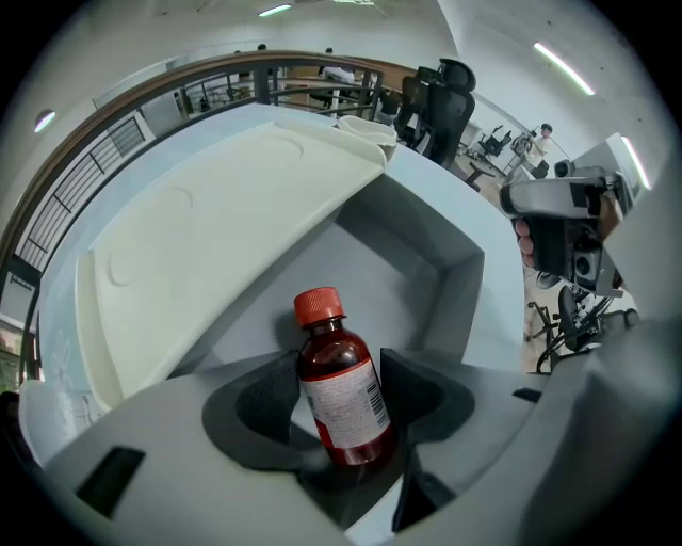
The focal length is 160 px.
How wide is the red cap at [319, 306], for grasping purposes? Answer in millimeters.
Looks like 18 millimeters.
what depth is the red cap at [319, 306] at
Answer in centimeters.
Roughly 8.7 centimeters.
